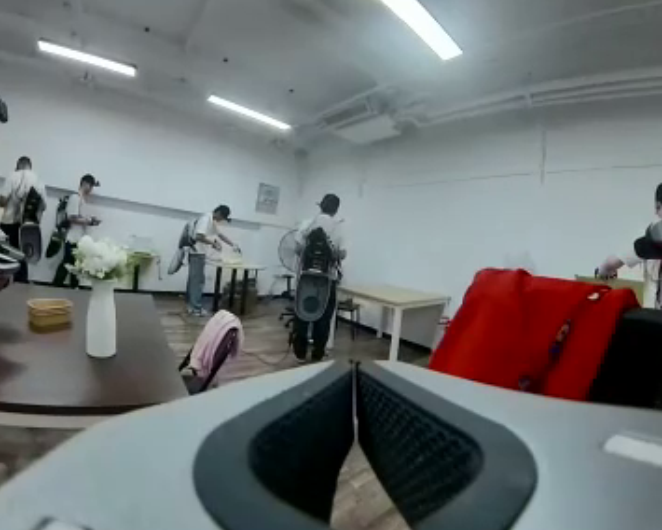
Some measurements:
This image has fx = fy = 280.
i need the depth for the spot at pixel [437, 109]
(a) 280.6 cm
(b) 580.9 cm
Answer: (a) 280.6 cm
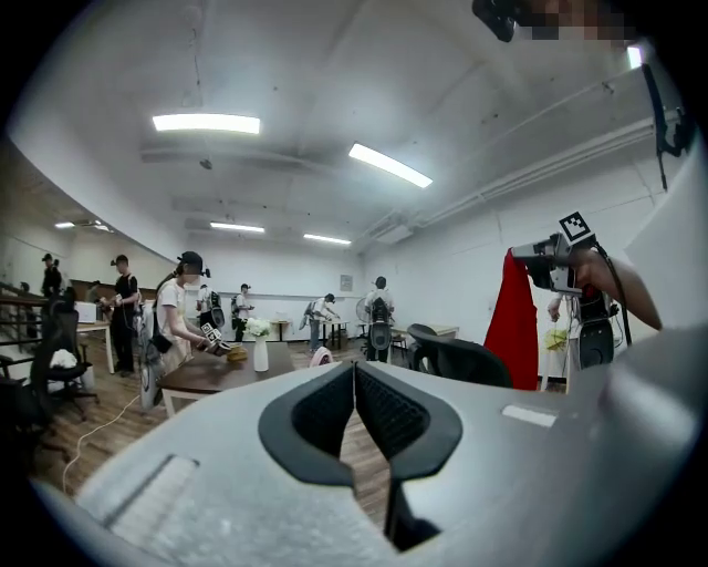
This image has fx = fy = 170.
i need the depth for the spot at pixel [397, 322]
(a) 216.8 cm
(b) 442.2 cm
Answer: (b) 442.2 cm
